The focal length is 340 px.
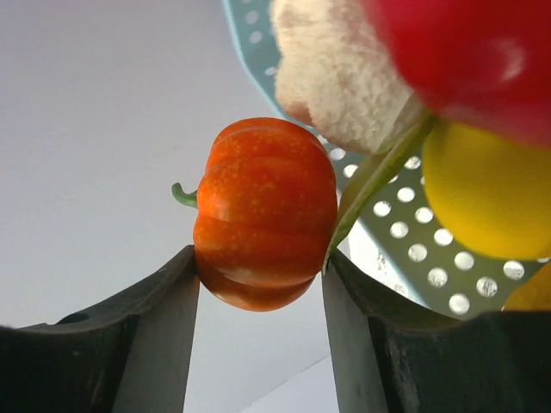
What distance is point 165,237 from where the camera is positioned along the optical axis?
0.401 meters

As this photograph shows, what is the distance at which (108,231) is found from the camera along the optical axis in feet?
1.180

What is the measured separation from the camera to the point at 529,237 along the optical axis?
0.112m

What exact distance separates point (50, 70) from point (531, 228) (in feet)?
1.000

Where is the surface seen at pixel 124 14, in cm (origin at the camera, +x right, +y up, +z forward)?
(-11.1, 14.1, 24.2)

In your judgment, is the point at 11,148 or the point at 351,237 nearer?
the point at 11,148

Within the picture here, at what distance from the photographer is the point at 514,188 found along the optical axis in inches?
4.35

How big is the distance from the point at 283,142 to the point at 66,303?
1.319 feet

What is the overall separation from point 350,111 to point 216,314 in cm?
51.3

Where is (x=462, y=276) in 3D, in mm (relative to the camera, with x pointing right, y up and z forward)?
(84, -31, 152)

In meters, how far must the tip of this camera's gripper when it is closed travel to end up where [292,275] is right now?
0.031

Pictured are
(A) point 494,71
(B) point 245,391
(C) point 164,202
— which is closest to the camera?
(A) point 494,71

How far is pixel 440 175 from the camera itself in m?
0.130

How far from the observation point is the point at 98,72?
259 mm

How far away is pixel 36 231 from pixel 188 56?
223mm

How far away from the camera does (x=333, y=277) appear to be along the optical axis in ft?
0.387

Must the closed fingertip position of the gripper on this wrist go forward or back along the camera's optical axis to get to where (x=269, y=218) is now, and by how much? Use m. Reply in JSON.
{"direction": "back", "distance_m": 0.036}

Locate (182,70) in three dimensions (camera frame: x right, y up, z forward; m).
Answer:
(-0.081, 0.117, 0.285)

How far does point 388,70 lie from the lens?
9.8 centimetres

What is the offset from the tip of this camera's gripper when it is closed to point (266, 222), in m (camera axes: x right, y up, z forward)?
(0.002, 0.015, -0.036)

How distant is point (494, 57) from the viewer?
8.0 cm

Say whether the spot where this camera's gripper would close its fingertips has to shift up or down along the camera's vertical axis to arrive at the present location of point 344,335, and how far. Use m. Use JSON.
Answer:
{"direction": "down", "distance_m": 0.019}

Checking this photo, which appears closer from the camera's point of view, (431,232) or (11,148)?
(431,232)

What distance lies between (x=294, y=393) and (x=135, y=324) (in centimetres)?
96.1

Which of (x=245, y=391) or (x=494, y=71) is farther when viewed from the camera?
(x=245, y=391)

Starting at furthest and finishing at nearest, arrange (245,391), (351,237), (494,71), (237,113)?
1. (245,391)
2. (351,237)
3. (237,113)
4. (494,71)

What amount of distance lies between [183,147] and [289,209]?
0.812ft
